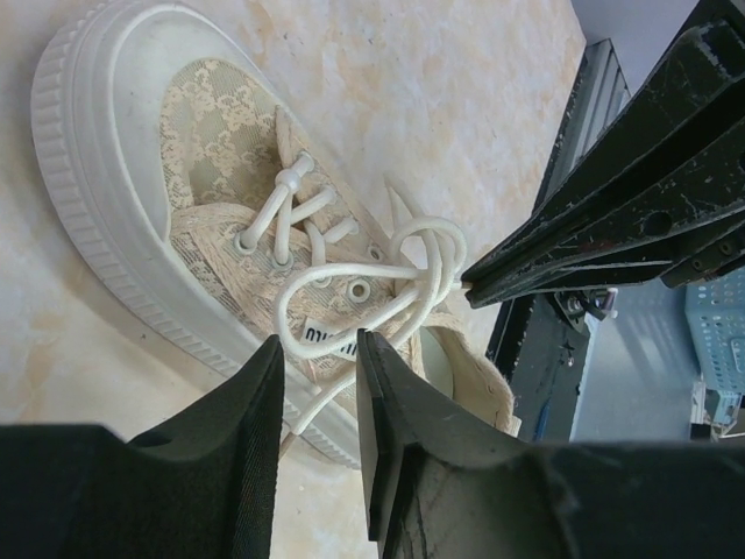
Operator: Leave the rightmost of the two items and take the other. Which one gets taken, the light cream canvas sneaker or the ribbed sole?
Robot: the ribbed sole
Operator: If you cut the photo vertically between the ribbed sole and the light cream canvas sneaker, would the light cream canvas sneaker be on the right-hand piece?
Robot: yes
